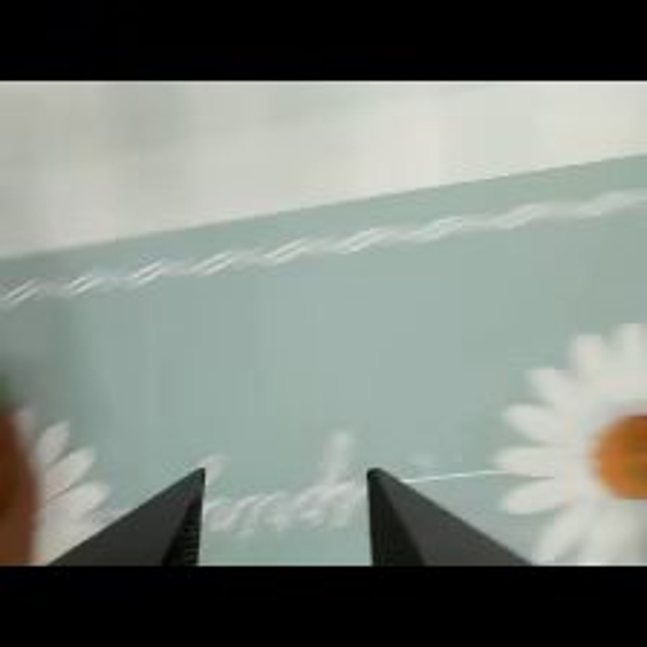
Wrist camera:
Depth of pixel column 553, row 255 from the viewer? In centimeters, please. 31.1
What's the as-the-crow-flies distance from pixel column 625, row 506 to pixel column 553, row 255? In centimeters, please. 12.2
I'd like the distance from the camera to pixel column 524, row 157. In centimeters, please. 31.2
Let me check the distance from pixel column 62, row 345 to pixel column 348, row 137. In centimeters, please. 18.5
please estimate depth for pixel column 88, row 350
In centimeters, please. 35.5
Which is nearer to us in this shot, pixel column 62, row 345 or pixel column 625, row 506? pixel column 625, row 506
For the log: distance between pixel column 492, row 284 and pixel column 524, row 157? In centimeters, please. 6.1
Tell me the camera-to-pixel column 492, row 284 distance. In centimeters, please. 31.7
